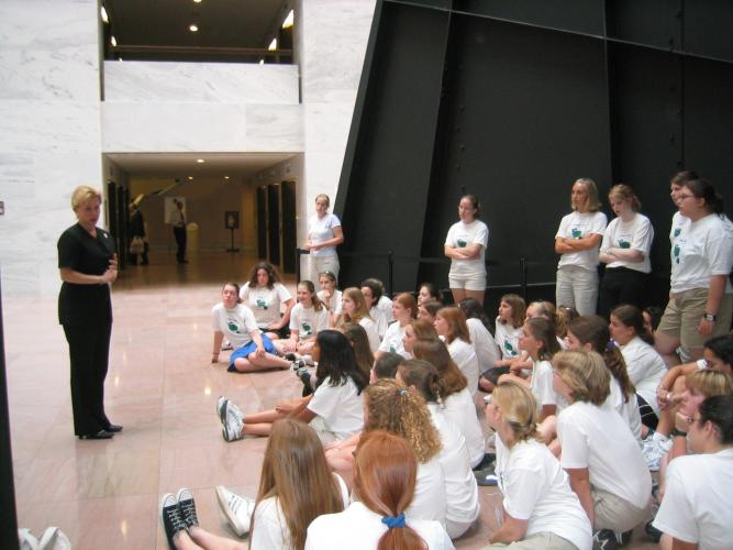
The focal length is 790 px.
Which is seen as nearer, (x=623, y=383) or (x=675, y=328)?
(x=623, y=383)

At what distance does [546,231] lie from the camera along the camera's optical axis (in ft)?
30.3

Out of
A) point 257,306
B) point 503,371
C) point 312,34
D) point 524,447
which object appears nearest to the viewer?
point 524,447

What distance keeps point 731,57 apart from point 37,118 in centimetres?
1328

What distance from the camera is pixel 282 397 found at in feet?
24.8

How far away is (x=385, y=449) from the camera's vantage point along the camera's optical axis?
2.63m

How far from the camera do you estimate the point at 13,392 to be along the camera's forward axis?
8.01 metres

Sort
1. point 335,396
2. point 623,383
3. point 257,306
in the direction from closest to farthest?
point 623,383
point 335,396
point 257,306

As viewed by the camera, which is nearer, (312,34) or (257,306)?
(257,306)

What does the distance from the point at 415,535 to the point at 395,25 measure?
33.3 ft

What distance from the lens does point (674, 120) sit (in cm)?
752

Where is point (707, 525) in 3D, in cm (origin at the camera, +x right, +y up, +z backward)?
(133, -98, -310)

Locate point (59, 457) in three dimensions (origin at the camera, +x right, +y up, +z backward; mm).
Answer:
(-2248, -1333, -5801)

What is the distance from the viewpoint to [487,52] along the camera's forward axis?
9.98 metres

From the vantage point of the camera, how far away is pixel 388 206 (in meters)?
11.6

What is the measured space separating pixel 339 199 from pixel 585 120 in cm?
446

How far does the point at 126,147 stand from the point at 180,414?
10.7m

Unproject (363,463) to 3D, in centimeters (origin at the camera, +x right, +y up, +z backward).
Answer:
(-1, -63, -263)

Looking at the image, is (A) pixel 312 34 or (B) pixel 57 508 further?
(A) pixel 312 34

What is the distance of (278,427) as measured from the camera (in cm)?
304

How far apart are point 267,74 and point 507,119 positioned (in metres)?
8.60

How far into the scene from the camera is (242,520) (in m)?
4.29

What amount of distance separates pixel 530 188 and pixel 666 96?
216cm
